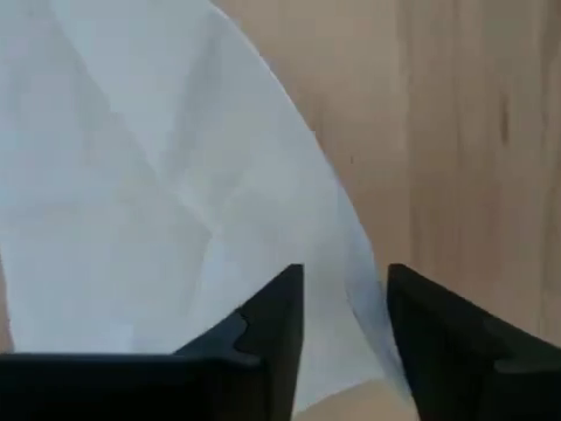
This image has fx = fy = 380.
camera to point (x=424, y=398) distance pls 64 mm
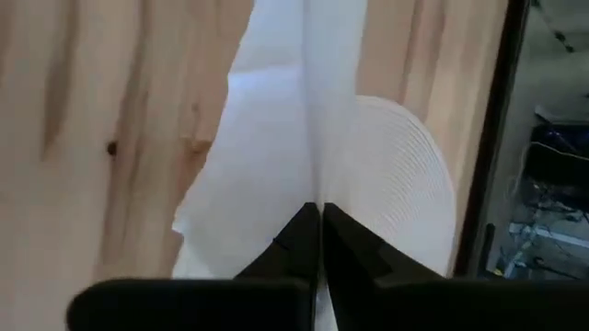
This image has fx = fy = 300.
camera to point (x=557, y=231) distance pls 2665 mm
